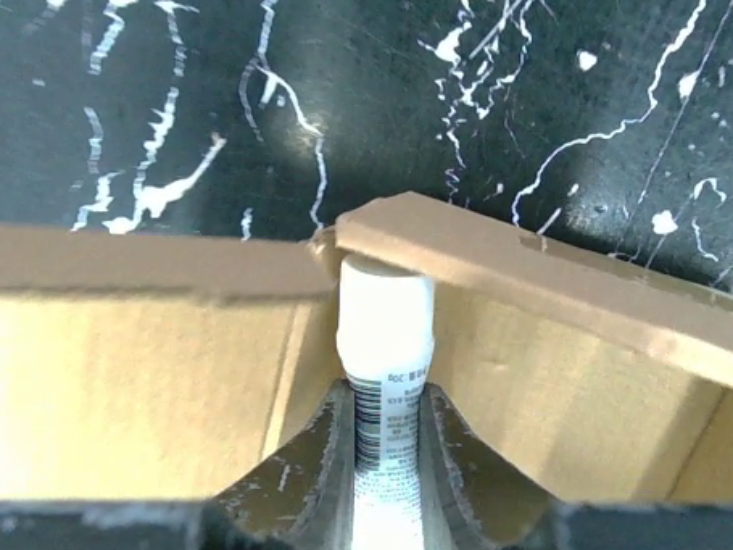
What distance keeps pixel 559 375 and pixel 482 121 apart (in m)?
0.07

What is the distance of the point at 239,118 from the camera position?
0.631 feet

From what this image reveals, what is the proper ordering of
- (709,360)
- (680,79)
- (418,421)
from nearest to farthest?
(709,360) < (418,421) < (680,79)

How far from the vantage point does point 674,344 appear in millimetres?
112

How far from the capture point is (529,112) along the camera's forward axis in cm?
17.4

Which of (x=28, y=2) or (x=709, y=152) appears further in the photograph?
(x=28, y=2)

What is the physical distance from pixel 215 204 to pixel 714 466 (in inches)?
6.34

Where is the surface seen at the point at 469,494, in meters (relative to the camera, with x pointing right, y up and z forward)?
(0.014, -0.029, 0.081)

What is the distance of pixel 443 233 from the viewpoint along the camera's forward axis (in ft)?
0.46

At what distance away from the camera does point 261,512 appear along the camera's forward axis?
0.248 ft

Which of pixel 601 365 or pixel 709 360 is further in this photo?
pixel 601 365

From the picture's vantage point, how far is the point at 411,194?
0.18m

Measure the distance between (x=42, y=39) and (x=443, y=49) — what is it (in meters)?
0.12

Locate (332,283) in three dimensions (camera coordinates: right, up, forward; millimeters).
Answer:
(-7, -2, 128)

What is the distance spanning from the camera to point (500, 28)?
0.563 ft

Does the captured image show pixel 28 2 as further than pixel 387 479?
Yes

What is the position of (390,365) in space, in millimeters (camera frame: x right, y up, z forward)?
(5, -18, 127)

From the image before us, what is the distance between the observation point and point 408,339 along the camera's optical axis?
12.6 cm

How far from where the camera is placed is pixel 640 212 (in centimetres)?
17.2

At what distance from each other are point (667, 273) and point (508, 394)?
0.06 meters

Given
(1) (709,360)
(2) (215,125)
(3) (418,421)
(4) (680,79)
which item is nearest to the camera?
(1) (709,360)

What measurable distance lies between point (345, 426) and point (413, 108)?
101mm
